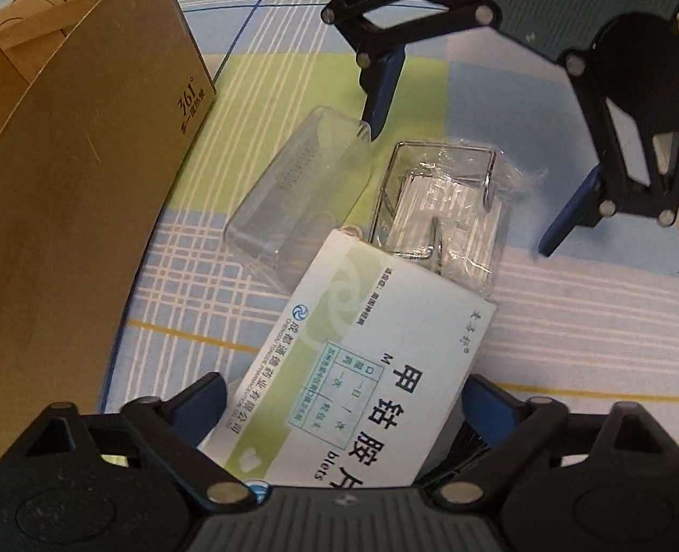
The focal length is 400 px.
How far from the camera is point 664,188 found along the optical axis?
0.390 ft

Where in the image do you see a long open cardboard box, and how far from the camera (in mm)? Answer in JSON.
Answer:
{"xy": [59, 208], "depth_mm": 144}

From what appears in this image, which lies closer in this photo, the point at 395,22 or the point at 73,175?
the point at 73,175

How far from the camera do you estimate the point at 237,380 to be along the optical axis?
0.195m

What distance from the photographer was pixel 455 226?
0.679 ft

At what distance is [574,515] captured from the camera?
1.78 inches

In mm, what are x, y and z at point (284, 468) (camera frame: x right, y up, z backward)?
(-19, -66, -125)

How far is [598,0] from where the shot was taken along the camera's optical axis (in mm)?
93

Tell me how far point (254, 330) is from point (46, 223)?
117 mm

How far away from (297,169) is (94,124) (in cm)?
10.2

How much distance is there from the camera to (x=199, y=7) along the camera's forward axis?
31.9 cm

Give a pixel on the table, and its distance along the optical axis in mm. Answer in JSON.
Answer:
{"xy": [595, 326], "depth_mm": 181}

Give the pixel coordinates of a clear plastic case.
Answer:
[300, 203]

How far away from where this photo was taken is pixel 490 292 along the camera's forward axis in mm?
195

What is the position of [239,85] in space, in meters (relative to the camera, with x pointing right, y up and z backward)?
(-0.075, 0.141, -0.267)

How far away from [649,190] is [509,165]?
10.1 centimetres

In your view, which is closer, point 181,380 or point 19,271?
point 19,271

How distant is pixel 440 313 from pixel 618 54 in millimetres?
120

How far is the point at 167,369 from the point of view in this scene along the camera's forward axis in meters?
0.200

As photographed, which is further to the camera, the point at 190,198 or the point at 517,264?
the point at 190,198
